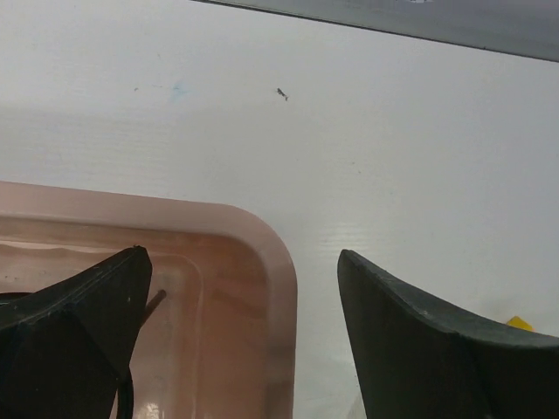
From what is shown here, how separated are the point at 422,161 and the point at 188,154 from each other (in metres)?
0.214

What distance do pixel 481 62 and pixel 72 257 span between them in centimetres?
42.1

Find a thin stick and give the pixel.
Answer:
[155,301]

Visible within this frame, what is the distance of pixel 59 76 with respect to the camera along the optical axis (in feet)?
0.837

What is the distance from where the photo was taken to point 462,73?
38.9 cm

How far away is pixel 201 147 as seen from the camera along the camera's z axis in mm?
285

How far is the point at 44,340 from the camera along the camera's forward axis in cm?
7.4

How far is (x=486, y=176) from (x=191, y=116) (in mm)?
290

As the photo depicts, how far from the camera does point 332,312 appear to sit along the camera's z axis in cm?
30.7

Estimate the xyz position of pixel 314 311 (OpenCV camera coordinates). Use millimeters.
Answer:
(28, 81, 302)

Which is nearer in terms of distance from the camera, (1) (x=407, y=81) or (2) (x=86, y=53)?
(2) (x=86, y=53)

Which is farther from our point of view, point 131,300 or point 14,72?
point 14,72

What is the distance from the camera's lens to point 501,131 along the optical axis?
0.399m

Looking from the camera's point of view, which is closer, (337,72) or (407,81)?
(337,72)

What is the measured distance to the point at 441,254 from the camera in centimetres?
35.3

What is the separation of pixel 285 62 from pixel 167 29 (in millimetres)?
98

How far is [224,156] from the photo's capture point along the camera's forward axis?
291mm

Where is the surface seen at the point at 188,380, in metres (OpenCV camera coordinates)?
(-0.065, 0.121, 0.261)
